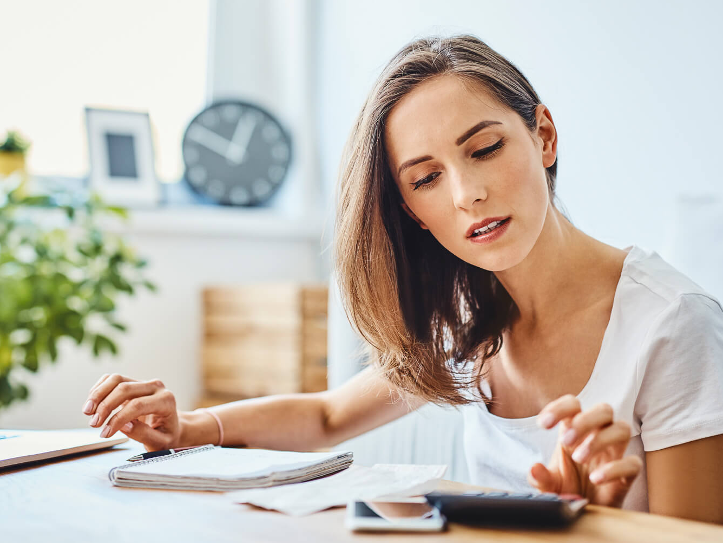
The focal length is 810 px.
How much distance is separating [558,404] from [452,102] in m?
0.44

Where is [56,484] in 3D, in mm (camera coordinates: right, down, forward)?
(-275, 192, 742)

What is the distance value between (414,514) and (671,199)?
1871mm

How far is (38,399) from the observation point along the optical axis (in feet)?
9.08

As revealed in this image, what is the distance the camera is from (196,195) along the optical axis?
3336mm

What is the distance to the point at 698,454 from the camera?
0.79m

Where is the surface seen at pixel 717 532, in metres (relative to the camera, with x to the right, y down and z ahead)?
(0.23, 0.17, 0.52)

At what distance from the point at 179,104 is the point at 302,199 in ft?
2.07

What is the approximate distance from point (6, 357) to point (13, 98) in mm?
1179

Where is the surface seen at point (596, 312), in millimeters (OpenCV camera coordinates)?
(289, 51, 981)

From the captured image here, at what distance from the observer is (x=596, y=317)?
3.21 ft

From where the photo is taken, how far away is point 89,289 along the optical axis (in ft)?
7.68

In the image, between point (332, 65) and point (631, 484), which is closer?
point (631, 484)

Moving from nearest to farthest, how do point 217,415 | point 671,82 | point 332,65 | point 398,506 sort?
1. point 398,506
2. point 217,415
3. point 671,82
4. point 332,65

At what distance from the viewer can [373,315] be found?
3.51ft

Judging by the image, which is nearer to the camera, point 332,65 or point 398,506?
point 398,506

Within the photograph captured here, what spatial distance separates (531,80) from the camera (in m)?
2.64

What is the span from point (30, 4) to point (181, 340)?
134 cm

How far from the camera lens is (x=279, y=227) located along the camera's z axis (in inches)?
130

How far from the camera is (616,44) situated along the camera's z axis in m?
2.35

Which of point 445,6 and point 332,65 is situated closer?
point 445,6

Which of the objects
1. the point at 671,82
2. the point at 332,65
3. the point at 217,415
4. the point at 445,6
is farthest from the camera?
the point at 332,65

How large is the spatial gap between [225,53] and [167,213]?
82 cm
